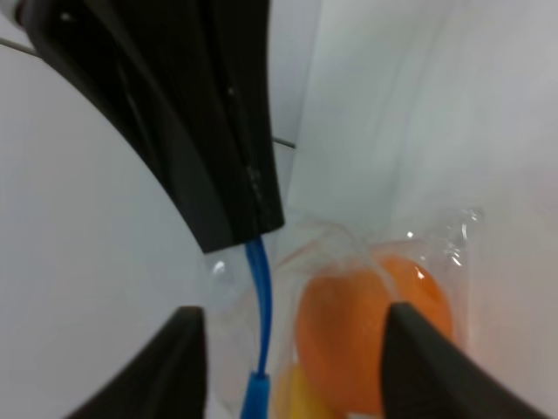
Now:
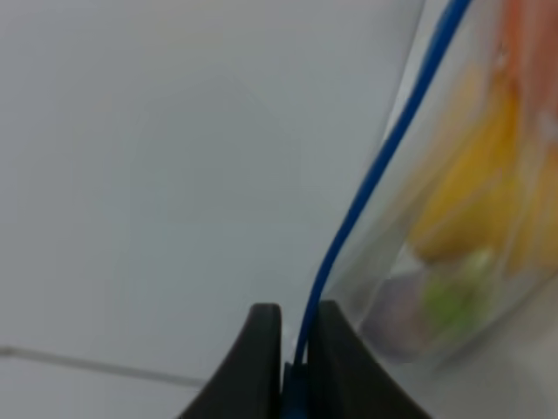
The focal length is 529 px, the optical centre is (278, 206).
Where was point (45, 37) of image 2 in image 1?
out of view
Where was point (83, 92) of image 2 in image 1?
out of view
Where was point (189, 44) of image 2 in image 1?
[84, 315]
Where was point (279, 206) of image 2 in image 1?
out of view
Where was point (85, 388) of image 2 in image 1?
out of view
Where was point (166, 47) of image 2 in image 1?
[63, 321]
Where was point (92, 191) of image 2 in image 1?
out of view
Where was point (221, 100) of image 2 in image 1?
[114, 358]
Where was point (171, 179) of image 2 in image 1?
out of view
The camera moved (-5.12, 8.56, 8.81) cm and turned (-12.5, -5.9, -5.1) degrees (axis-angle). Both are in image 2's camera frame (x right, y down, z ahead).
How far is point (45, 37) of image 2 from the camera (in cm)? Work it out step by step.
Match in image 1: out of view, so can't triangulate
Depth by eye ~ 33.5 cm
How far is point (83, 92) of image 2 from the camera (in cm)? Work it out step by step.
Match in image 1: out of view, so can't triangulate
Depth by eye ~ 34.1 cm
